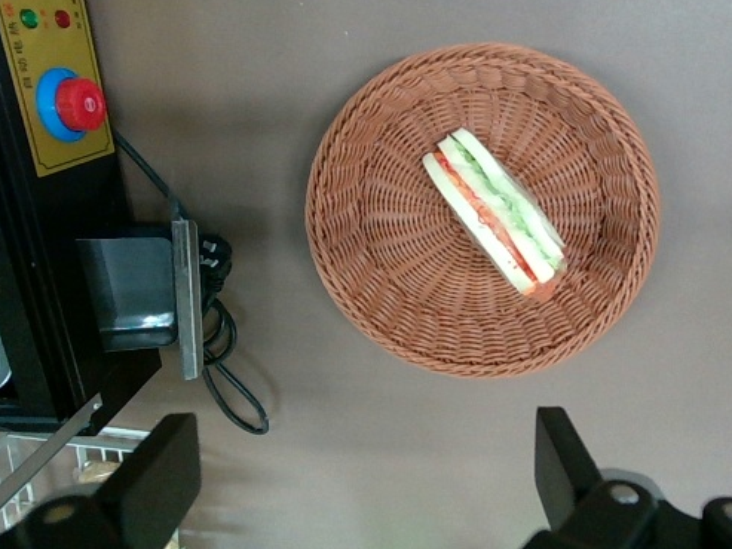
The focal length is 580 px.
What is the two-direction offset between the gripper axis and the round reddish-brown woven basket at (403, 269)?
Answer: 25 millimeters left and 52 millimeters down
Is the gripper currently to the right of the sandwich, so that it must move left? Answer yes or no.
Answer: no
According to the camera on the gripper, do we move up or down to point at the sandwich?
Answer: up
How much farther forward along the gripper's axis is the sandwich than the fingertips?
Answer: approximately 278 millimeters
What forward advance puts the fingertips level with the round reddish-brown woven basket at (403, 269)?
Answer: approximately 374 millimeters
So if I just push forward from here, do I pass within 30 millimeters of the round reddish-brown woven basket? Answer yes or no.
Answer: no
